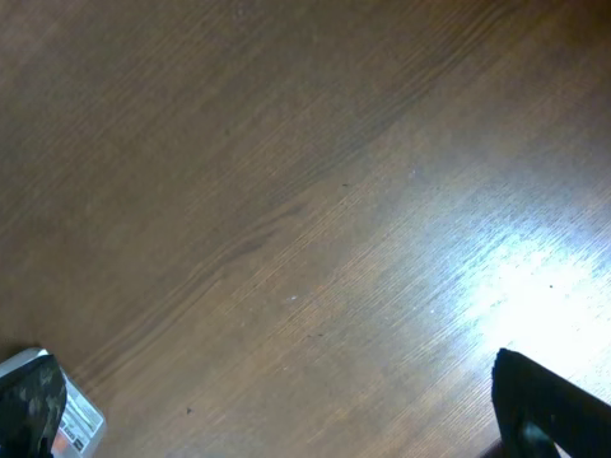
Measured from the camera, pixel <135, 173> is 377mm away.
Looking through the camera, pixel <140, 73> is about 371mm away.
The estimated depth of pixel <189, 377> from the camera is 398mm.
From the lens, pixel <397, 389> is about 419mm away.
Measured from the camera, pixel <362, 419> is 418mm away.
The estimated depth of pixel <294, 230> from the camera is 398mm.
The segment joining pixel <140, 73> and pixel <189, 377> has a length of 297mm.
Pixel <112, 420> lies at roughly 393mm from the camera.
